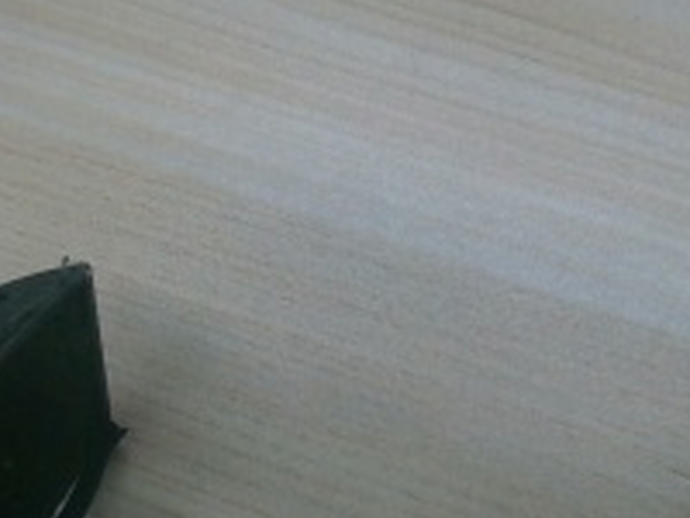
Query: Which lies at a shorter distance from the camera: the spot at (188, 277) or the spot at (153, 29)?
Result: spot at (188, 277)
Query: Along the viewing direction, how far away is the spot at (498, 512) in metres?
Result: 0.092
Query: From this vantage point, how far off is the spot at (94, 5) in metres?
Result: 0.133
